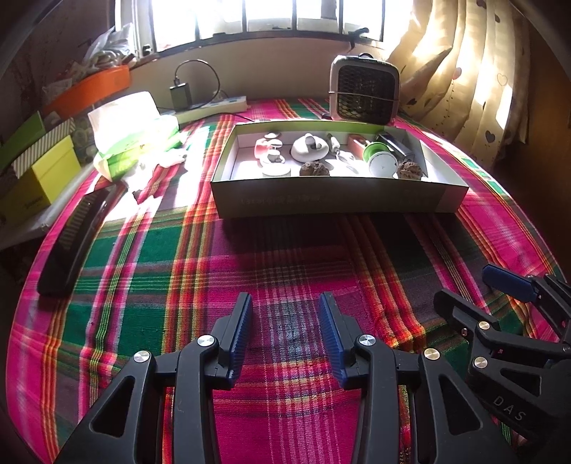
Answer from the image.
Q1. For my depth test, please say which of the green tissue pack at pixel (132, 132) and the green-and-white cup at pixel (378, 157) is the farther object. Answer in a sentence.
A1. Of the green tissue pack at pixel (132, 132) and the green-and-white cup at pixel (378, 157), the one sitting further away is the green tissue pack.

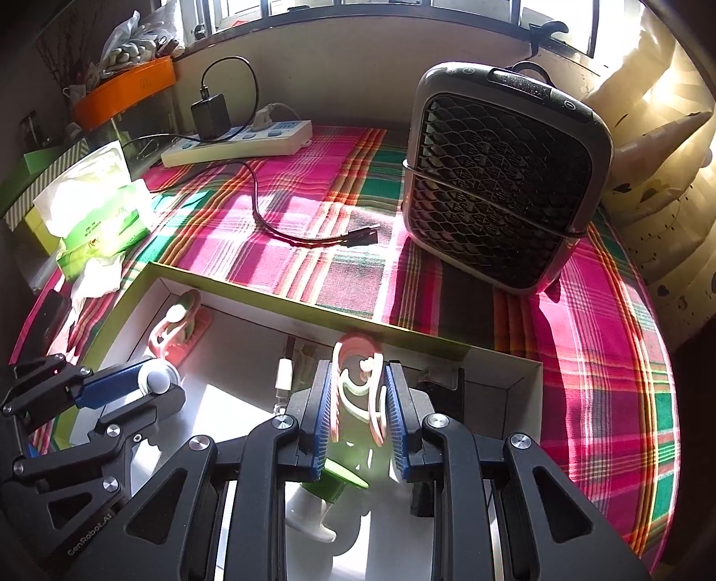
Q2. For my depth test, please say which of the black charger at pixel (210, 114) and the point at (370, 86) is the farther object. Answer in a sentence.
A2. Of the black charger at pixel (210, 114) and the point at (370, 86), the one sitting further away is the point at (370, 86).

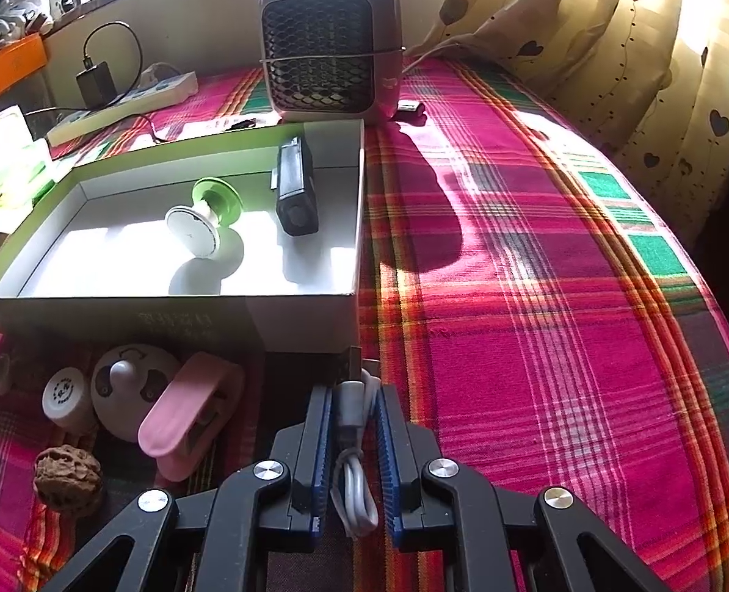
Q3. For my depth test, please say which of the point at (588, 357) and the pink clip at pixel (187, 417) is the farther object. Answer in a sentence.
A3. Of the point at (588, 357) and the pink clip at pixel (187, 417), the one sitting further away is the point at (588, 357).

